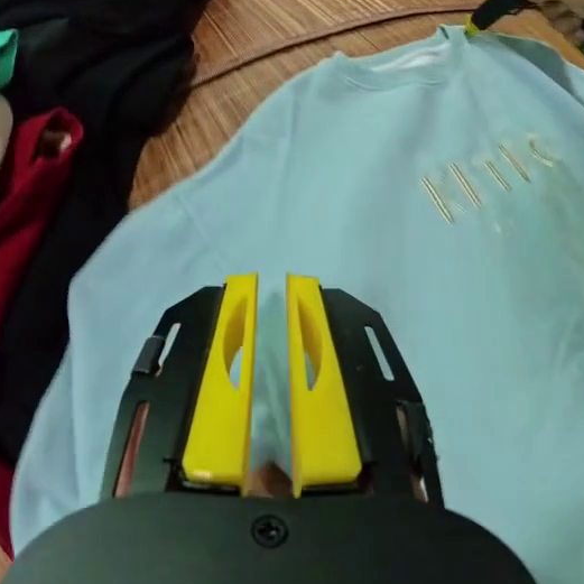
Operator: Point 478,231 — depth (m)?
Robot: 0.26
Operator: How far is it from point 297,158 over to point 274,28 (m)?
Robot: 0.23
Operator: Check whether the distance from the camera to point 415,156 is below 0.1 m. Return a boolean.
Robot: false
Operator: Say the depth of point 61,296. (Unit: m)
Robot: 0.25
